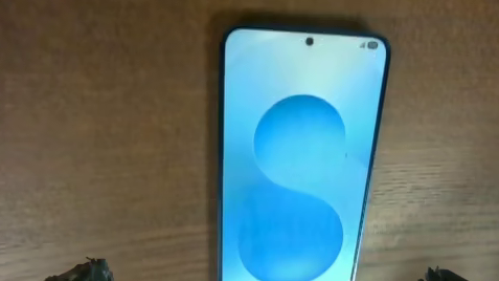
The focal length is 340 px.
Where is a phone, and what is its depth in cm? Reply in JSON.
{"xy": [304, 78], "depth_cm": 15.0}
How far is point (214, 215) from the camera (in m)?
0.17
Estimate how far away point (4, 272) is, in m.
0.17
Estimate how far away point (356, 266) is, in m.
0.19
